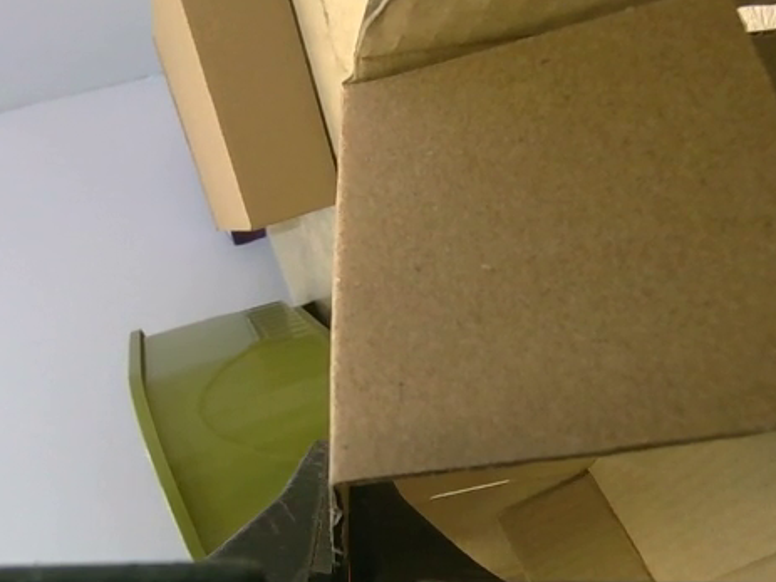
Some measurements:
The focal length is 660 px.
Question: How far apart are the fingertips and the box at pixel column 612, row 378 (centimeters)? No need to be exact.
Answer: 7 cm.

